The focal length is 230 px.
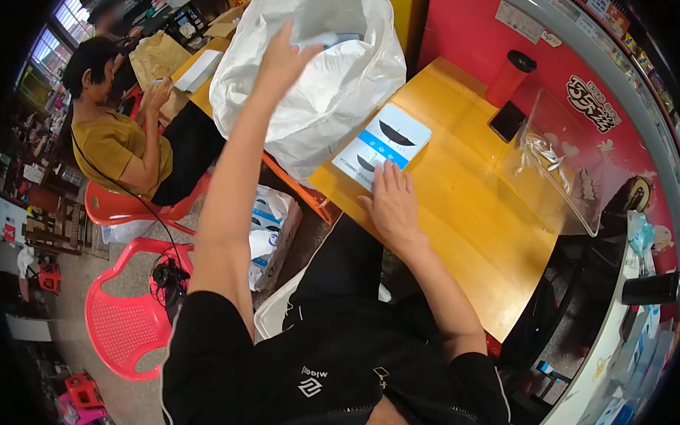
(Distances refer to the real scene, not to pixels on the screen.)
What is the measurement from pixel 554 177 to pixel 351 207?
601 millimetres

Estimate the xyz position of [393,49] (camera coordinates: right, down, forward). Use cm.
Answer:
(13.6, -42.4, 48.0)

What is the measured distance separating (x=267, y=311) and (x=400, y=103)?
2.265 feet

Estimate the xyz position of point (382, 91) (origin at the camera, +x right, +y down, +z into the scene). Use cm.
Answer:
(10.1, -29.8, 50.6)

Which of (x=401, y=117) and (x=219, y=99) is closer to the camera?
(x=219, y=99)

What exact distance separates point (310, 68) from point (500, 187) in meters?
0.49

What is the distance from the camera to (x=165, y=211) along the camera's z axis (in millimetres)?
784

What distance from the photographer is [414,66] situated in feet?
2.28

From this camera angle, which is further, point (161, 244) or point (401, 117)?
point (161, 244)

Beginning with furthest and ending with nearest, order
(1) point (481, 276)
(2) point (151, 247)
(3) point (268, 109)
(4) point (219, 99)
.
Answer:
(2) point (151, 247)
(1) point (481, 276)
(4) point (219, 99)
(3) point (268, 109)

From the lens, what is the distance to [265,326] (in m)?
0.61

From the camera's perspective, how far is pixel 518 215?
43.4 centimetres

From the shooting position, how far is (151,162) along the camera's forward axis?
531 mm

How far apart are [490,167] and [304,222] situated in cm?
79.8

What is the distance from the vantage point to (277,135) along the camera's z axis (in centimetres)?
40.5

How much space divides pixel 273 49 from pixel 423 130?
1.132 ft

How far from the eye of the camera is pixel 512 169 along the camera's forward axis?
45.8 centimetres

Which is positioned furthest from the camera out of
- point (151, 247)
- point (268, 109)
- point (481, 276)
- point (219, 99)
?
point (151, 247)

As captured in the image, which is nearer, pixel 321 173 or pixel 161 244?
pixel 321 173

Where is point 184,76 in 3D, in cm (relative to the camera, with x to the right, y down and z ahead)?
(-61.0, -53.2, 63.6)

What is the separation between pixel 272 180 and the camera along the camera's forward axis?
1.11 meters

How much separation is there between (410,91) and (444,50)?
8.86 inches

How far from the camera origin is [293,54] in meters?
0.26
